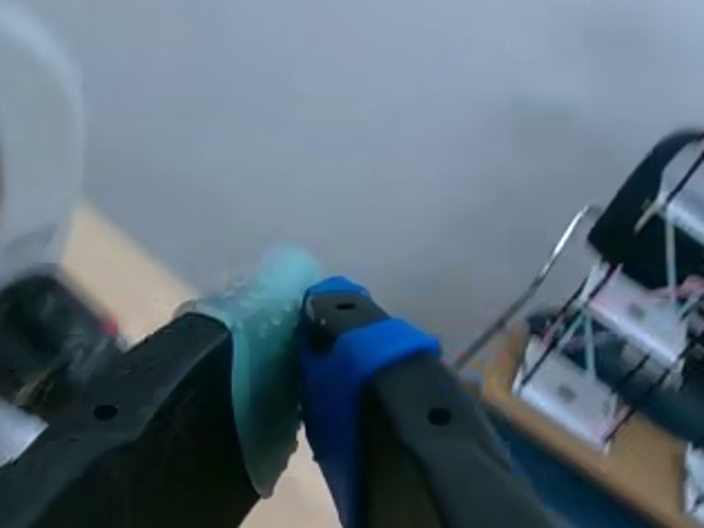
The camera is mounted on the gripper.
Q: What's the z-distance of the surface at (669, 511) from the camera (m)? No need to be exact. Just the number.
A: 1.15
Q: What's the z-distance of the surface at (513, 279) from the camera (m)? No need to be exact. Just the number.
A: 1.57
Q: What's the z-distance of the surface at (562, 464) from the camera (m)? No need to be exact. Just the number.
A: 1.18
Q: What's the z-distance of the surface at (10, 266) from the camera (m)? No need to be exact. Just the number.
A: 0.33
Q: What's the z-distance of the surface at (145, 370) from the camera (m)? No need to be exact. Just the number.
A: 0.10
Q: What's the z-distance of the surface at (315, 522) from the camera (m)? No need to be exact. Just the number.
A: 0.51
